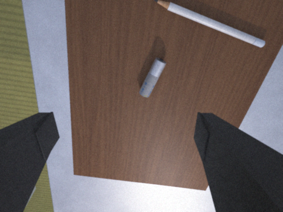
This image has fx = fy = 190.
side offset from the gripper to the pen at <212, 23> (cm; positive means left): -8.2
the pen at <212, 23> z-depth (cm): 20.4
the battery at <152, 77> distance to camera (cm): 23.0
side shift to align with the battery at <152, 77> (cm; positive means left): -2.0
